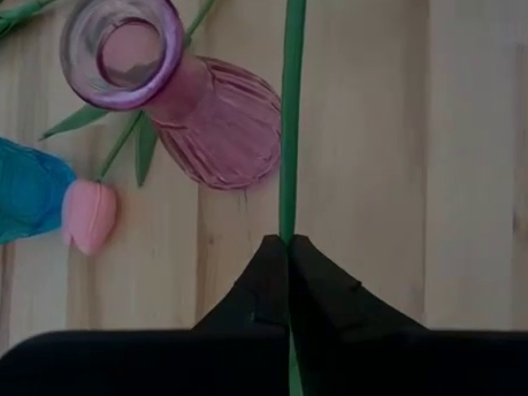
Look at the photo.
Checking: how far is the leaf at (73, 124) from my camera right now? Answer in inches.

9.7 in

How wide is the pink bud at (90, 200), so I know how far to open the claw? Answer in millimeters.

32 mm

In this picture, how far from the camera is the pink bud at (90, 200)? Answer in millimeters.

233 mm

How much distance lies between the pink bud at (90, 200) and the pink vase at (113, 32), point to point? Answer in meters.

0.155 m

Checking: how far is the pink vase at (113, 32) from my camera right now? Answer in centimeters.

10.2 cm

